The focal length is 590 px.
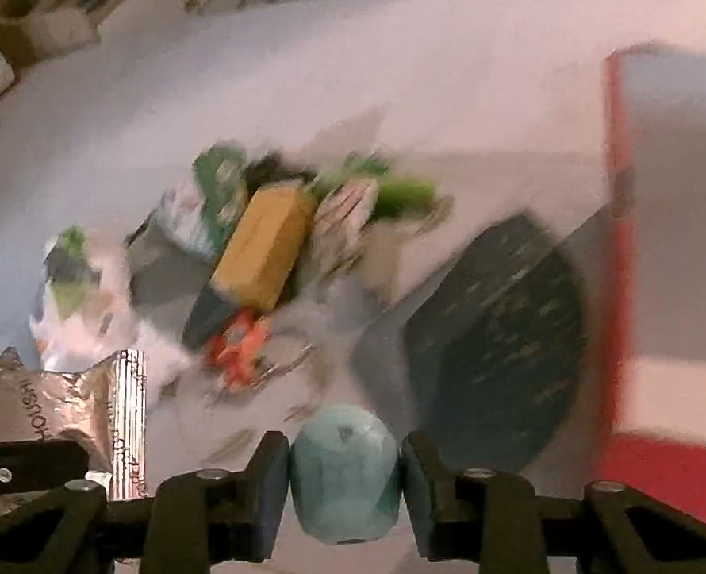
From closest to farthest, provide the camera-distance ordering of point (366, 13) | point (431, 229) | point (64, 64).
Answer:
point (431, 229) < point (366, 13) < point (64, 64)

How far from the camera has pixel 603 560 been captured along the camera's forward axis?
7.0 cm

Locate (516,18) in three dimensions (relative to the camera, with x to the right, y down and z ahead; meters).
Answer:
(0.149, -0.245, 0.488)

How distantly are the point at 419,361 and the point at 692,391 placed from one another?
0.140 m

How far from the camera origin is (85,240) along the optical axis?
422 millimetres

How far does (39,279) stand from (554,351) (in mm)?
402

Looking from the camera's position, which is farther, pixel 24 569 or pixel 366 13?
pixel 366 13

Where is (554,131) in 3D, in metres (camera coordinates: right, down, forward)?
(0.138, -0.107, 0.381)

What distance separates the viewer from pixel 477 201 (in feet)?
1.179

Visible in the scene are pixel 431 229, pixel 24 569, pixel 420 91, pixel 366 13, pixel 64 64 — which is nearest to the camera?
pixel 24 569

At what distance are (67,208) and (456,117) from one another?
1.179 ft

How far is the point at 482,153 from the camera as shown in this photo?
38.5cm

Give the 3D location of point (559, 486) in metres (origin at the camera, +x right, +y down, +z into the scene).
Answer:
(0.092, 0.087, 0.240)

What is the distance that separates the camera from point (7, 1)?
0.882 m

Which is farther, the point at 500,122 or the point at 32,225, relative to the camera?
the point at 32,225

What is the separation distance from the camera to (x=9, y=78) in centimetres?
81.3

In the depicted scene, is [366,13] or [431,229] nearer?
[431,229]

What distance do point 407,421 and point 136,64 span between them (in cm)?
61.1

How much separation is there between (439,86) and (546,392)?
274 millimetres

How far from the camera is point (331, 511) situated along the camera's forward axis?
11.4 centimetres

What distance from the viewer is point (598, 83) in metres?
0.401

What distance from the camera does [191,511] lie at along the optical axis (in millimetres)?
80

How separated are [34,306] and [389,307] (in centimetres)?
27.6
